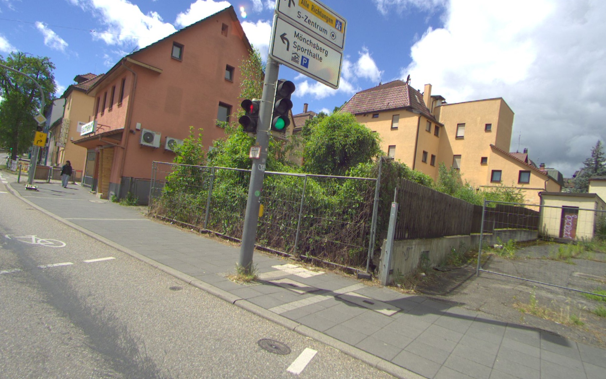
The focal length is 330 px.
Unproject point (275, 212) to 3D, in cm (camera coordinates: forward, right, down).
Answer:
(815, -69, 56)

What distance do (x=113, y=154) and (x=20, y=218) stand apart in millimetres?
8657

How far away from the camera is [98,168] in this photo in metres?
19.7

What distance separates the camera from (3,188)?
52.0 feet

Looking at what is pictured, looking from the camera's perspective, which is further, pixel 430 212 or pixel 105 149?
pixel 105 149

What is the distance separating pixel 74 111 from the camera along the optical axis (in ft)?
104

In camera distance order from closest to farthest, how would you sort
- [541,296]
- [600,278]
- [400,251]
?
1. [400,251]
2. [541,296]
3. [600,278]

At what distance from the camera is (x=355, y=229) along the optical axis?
6.78 metres

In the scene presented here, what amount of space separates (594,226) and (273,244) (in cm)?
2209

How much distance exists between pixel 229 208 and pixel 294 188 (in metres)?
2.41

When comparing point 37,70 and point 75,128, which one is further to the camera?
point 37,70

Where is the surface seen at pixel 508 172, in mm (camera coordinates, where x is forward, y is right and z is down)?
(29892, 18711, -1440)

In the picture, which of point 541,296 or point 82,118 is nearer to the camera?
point 541,296

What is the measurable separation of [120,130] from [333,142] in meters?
10.3

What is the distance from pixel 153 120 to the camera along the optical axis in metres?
16.4

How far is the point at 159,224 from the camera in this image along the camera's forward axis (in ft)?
33.9

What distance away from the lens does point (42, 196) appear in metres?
13.8

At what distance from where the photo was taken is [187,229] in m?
10.4

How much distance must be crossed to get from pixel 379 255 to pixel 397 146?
28912 millimetres

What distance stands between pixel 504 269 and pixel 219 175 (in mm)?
9499

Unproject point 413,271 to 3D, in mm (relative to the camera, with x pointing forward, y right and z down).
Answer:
(7333, 2477, 1761)

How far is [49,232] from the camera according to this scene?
24.1 ft

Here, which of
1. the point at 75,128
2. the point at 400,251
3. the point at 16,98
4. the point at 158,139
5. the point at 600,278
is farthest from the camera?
the point at 16,98
